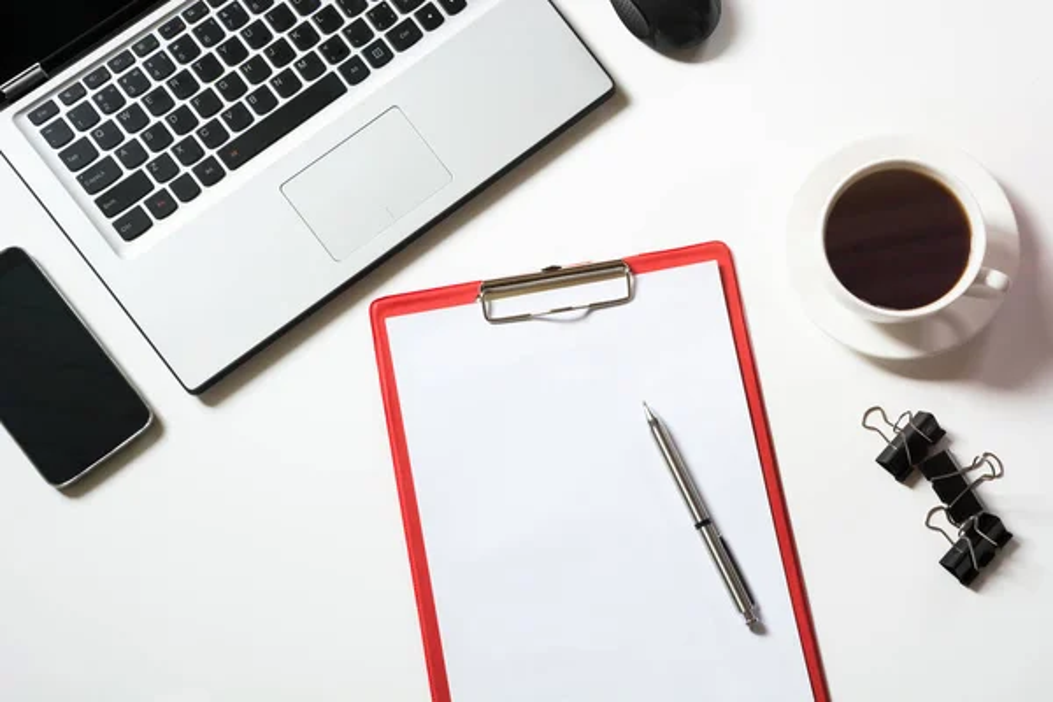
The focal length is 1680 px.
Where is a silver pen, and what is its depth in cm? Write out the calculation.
Pixel: (704, 522)
Opposite edges: (644, 402), (753, 623)
Size in pixels = sqrt((753 - 644)**2 + (623 - 402)**2) = 246 px
Actual size ~ 14.8 cm
Distance = focal length * actual size / size in pixels = 1680 * 14.8 / 246 = 101.1 cm
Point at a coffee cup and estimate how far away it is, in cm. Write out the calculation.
Pixel: (904, 243)
Opposite edges: (822, 220), (1008, 276)
Size in pixels = sqrt((1008 - 822)**2 + (276 - 220)**2) = 194 px
Actual size ~ 11.3 cm
Distance = focal length * actual size / size in pixels = 1680 * 11.3 / 194 = 97.9 cm
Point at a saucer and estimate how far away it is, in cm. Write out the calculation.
Pixel: (906, 332)
Opposite edges: (787, 257), (1018, 250)
Size in pixels = sqrt((1018 - 787)**2 + (257 - 250)**2) = 231 px
Actual size ~ 13.9 cm
Distance = focal length * actual size / size in pixels = 1680 * 13.9 / 231 = 101.1 cm
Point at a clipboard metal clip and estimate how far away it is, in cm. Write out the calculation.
Pixel: (555, 283)
Opposite edges: (479, 300), (632, 278)
Size in pixels = sqrt((632 - 479)**2 + (300 - 278)**2) = 155 px
Actual size ~ 9.5 cm
Distance = focal length * actual size / size in pixels = 1680 * 9.5 / 155 = 103.0 cm
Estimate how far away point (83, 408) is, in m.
1.041
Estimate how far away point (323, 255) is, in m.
1.032
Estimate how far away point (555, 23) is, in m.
1.050
